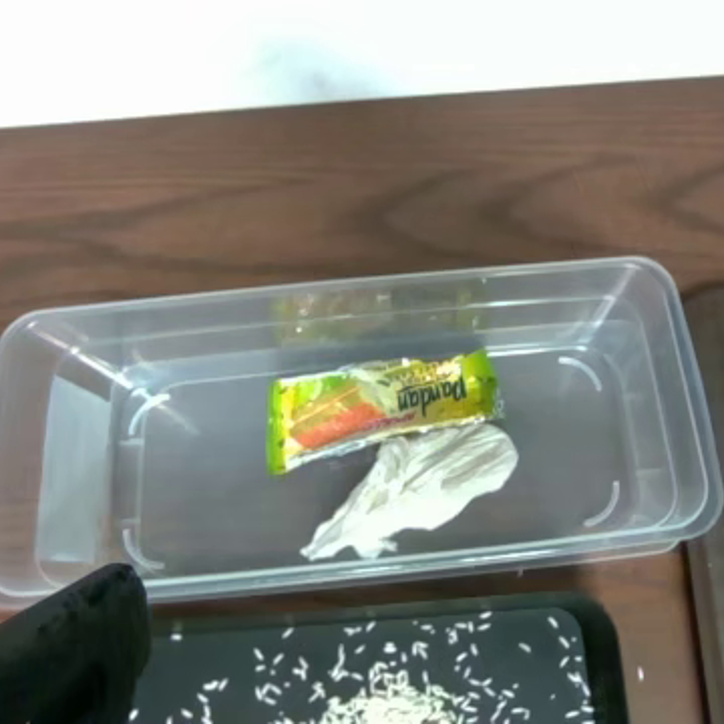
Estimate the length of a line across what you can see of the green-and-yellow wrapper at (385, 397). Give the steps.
Physical size ~ 13.2 cm
Edge pixels: (269, 429), (492, 369)
Size in the image = sqrt((492 - 269)**2 + (429 - 369)**2) = 231 px
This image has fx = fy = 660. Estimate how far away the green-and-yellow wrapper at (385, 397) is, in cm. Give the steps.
Distance from the camera = focal length * physical size / size in the image = 660 * 13.2 / 231 = 37.7 cm
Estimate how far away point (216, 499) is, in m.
0.379
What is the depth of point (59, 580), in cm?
29.7
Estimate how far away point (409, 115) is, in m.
0.472
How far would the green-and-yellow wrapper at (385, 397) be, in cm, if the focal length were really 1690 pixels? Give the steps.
Distance from the camera = focal length * physical size / size in the image = 1690 * 13.2 / 231 = 96.6 cm
